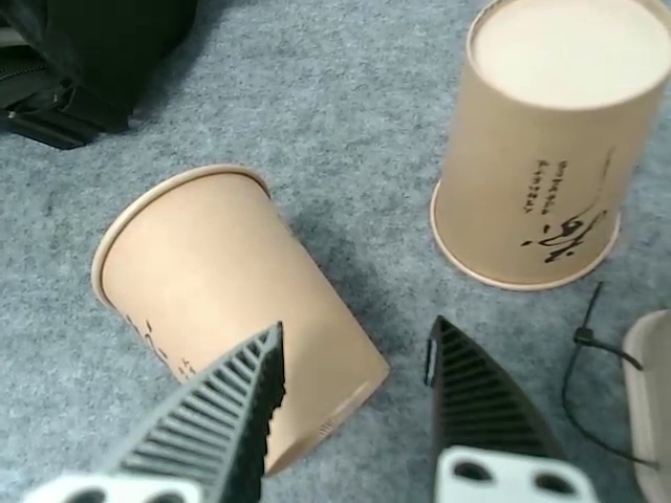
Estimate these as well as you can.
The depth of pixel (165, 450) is 8 centimeters.
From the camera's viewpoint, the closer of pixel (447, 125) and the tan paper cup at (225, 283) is the tan paper cup at (225, 283).
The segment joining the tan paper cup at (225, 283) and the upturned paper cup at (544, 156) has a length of 10 centimeters.
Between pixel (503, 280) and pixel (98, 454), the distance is 18 centimeters.
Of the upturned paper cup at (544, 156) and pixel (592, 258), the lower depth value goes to the upturned paper cup at (544, 156).
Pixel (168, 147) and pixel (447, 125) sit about 16 centimeters from each other.
